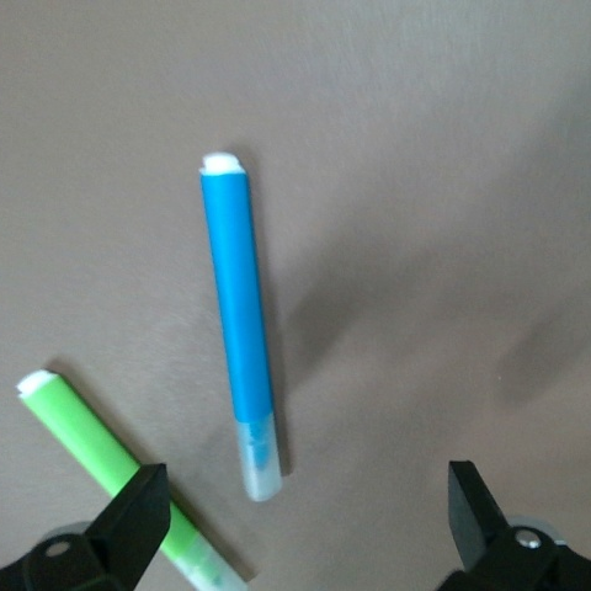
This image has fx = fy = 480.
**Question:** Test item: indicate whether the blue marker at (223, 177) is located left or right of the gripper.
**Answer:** Left for the blue marker at (223, 177).

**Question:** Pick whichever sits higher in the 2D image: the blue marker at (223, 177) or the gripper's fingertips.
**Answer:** The blue marker at (223, 177) is higher in the 2D image.

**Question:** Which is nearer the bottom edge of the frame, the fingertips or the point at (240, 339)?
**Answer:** The fingertips are nearer the bottom of the frame than the point at (240, 339).

